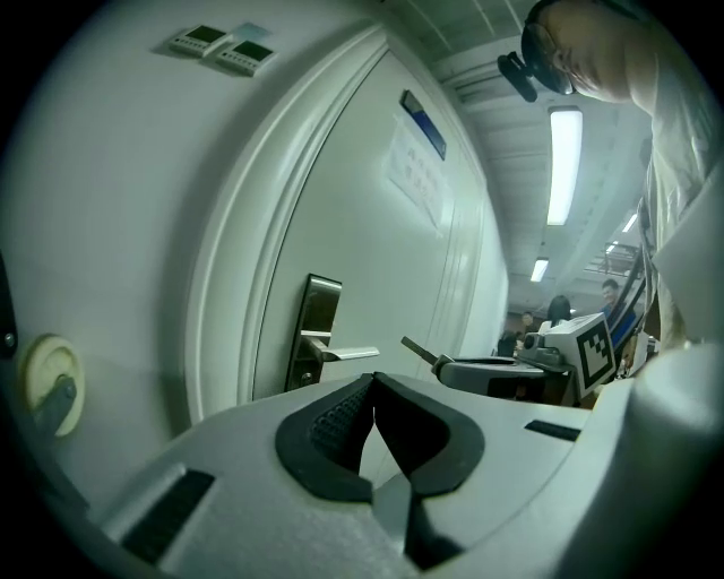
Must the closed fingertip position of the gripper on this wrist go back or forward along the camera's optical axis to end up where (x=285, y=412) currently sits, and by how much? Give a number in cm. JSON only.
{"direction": "back", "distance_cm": 5.0}

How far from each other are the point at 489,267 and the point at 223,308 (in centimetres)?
163.9

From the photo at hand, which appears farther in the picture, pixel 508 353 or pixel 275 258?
pixel 508 353

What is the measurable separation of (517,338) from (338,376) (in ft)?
9.30

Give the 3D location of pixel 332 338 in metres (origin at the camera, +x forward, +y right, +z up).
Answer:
(0.342, -0.070, -0.102)

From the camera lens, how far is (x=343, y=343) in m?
0.36

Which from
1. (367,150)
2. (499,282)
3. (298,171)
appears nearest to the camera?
(298,171)

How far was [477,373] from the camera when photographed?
0.443 feet

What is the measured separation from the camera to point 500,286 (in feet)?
6.48

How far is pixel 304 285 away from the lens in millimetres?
289

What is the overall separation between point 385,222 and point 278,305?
0.30 m

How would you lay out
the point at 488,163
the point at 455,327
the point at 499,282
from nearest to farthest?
the point at 455,327, the point at 488,163, the point at 499,282

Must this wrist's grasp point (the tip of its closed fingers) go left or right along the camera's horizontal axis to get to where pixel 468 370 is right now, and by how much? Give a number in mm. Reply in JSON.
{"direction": "right", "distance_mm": 91}

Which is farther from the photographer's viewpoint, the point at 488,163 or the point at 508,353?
the point at 508,353

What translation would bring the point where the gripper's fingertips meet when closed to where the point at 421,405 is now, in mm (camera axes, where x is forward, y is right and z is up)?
(-46, 16, 3)

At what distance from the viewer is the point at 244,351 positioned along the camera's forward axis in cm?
22.9

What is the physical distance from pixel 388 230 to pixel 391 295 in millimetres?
169

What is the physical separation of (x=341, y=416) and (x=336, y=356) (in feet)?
0.69

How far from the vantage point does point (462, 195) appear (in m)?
0.69

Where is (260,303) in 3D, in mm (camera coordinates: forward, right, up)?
(241, -163, -22)

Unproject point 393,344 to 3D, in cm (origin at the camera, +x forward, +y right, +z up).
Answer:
(48.6, 8.1, -16.2)

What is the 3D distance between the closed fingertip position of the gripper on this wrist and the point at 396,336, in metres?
0.40

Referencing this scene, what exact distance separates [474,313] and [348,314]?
3.485 feet

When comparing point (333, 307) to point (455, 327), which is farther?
point (455, 327)

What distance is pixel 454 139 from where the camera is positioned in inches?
23.98

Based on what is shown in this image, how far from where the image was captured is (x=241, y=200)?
0.18 m

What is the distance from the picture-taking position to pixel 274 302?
0.846ft
